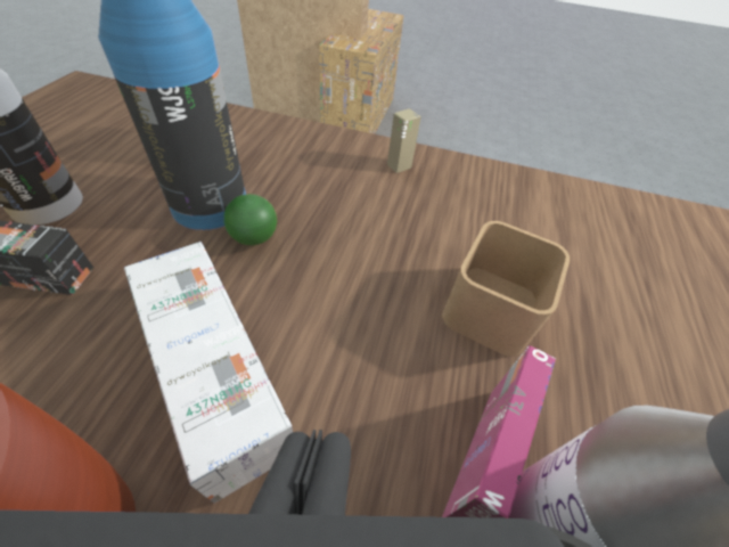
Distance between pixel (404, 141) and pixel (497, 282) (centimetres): 16.0
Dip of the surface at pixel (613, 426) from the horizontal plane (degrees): 63
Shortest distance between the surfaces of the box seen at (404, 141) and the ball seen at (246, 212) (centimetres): 14.0
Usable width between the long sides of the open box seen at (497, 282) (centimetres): 5.4
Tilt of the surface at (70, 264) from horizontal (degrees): 90
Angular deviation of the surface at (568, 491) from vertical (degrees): 0
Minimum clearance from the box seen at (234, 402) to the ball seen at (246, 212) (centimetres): 3.3
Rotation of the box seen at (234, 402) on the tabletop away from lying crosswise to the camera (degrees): 58
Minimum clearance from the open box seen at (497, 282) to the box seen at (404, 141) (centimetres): 13.5
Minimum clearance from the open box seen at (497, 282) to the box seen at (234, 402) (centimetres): 12.7
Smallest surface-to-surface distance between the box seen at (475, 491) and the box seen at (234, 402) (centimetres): 8.1
